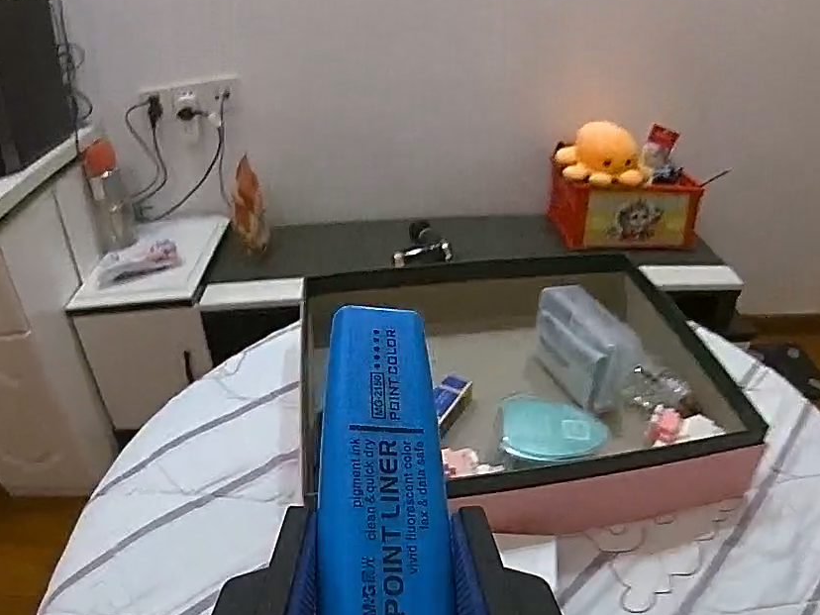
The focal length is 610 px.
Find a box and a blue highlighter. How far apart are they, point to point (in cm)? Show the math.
Box: at (478, 308), depth ≈ 51.0 cm
Blue highlighter: at (384, 566), depth ≈ 10.3 cm
Difference in the image plane ≈ 11.9 cm
Depth difference = 51.0 - 10.3 = 40.7 cm
Total distance = √(difference in the image plane² + depth difference²) = √(11.9² + 40.7²) = 42.4 cm
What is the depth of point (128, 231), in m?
1.355
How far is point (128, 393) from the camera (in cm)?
131.7
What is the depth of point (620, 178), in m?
1.197
